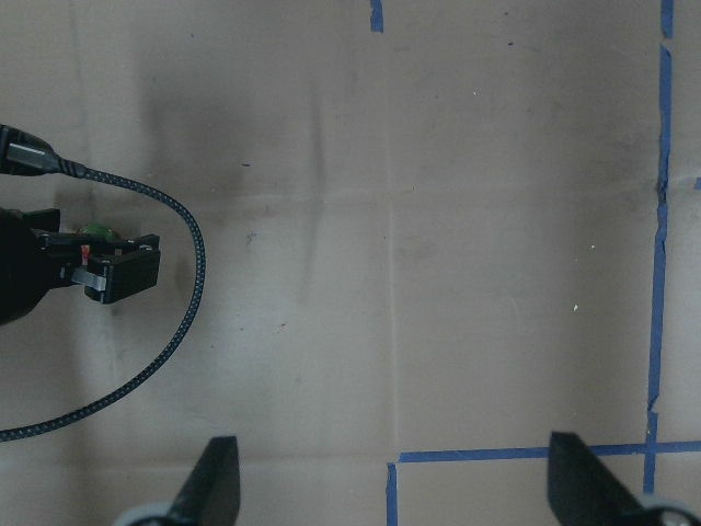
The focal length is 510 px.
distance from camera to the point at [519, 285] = 442 mm
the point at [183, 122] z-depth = 424 mm
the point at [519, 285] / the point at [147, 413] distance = 353 mm
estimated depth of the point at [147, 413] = 462 mm
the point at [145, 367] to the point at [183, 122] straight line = 218 mm
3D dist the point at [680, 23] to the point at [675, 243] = 180 mm
